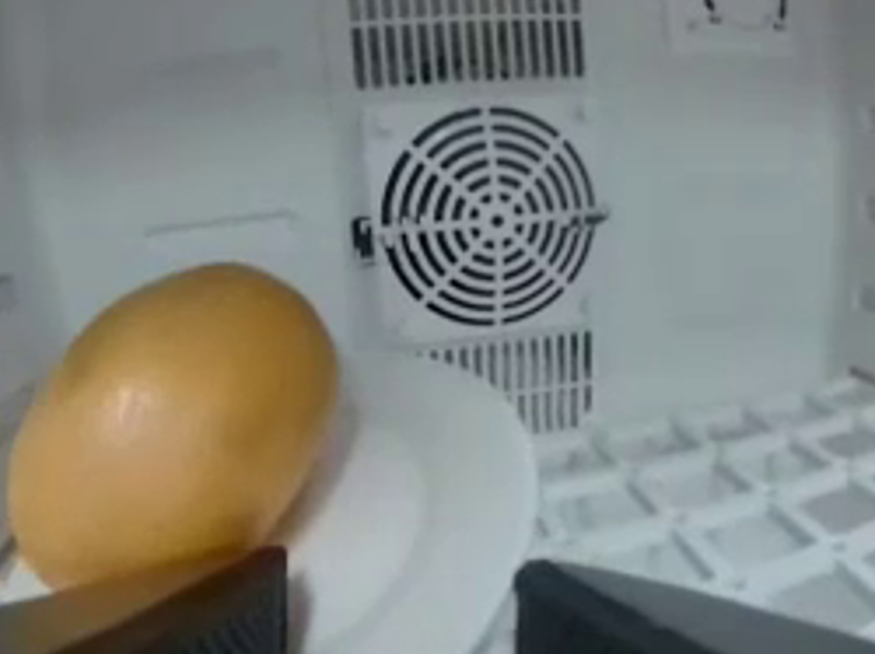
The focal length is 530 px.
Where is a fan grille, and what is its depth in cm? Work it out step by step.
Position in the image: (488, 215)
Endpoints: (410, 294), (566, 138)
Size in pixels = sqrt((566 - 410)**2 + (294 - 138)**2) = 221 px
Physical size ~ 8.1 cm
Depth = focal length * physical size / size in pixels = 530 * 8.1 / 221 = 19.4 cm
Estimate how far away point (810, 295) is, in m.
0.207
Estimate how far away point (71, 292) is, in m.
0.184
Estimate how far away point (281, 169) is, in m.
0.180
